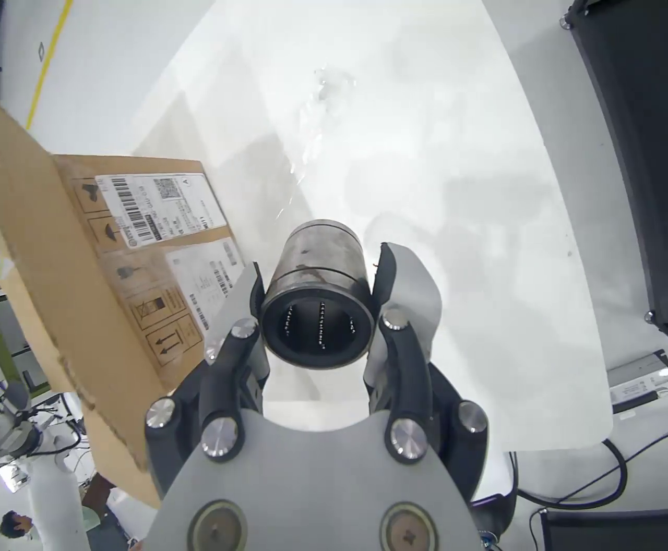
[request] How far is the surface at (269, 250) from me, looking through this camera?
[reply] ~32.9 cm
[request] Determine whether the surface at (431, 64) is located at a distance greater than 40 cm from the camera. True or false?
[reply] False
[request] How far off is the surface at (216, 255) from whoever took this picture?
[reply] ~30.2 cm
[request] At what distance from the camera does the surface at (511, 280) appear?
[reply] ~21.6 cm
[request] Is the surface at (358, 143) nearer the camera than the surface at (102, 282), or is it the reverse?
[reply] The surface at (102, 282)
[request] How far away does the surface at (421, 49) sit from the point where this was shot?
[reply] ~19.6 cm
